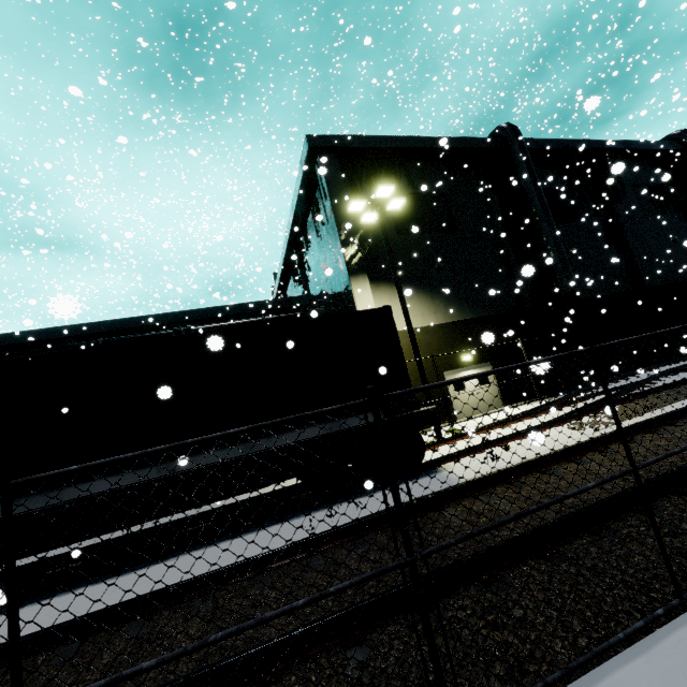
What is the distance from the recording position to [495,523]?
2.40 m

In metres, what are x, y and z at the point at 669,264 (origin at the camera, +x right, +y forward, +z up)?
(23.12, 24.38, 5.60)

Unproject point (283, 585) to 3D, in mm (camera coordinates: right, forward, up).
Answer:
(-742, 4277, -3014)

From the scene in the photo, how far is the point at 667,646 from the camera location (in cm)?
240

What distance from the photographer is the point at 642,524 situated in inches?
147

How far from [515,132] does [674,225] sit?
1580 centimetres

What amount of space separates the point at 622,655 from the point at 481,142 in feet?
79.1

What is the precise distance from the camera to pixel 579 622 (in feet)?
8.90

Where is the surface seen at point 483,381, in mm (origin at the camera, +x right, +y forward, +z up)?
(7443, 18250, -2025)

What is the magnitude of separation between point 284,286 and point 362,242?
18427mm

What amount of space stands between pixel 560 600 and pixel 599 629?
1.11ft

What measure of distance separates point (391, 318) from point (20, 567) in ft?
32.1

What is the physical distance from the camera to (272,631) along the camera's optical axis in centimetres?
340

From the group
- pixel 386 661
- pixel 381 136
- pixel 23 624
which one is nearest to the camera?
pixel 386 661

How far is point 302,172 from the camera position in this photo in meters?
19.3

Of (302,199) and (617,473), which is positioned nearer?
(617,473)

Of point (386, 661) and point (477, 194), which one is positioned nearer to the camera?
point (386, 661)

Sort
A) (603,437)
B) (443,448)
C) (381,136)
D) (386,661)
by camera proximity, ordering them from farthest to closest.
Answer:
1. (381,136)
2. (443,448)
3. (603,437)
4. (386,661)

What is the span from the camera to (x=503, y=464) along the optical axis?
7.59 metres

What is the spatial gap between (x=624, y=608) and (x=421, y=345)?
1512 cm

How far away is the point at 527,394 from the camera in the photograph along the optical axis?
18688 mm

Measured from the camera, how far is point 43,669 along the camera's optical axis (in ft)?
12.0

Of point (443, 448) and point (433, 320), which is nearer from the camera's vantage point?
point (443, 448)
